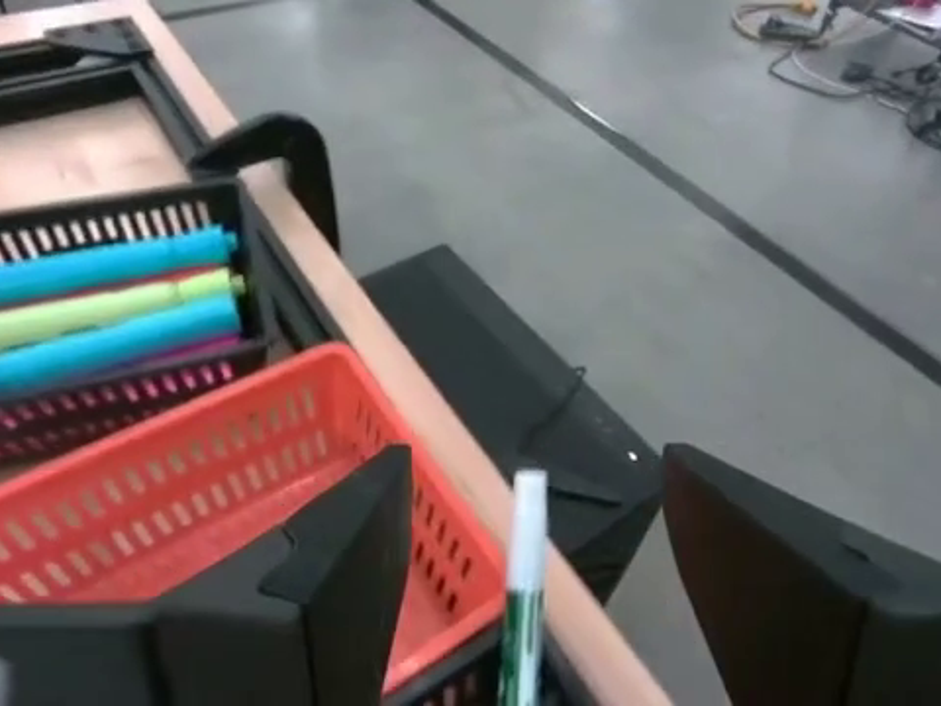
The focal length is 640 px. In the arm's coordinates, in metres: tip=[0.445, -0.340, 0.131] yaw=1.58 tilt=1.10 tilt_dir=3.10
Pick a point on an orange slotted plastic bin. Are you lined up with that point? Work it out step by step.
Orange slotted plastic bin: pixel (102, 528)
Spot straight below the gripper: (485, 632)
Offset right in the image ≈ -0.127 m
Offset up in the image ≈ 0.040 m
Image right, in the arm's axes = (cos(yaw), sin(yaw)) = (cos(1.58), sin(1.58)) = (-0.009, 1.000)
Image up, in the arm's axes = (-sin(yaw), cos(yaw)) = (-1.000, -0.009)
Move = offset right × image right + offset up × image up = -0.127 × (-0.009, 1.000) + 0.040 × (-1.000, -0.009) = (-0.039, -0.127) m
Target = tip + move = (0.445, -0.340) + (-0.039, -0.127) = (0.406, -0.467) m
Distance to move = √((-0.039)² + (-0.127)²) = 0.133 m
Lined up (within 0.02 m)? 0.133 ≥ 0.02, so no
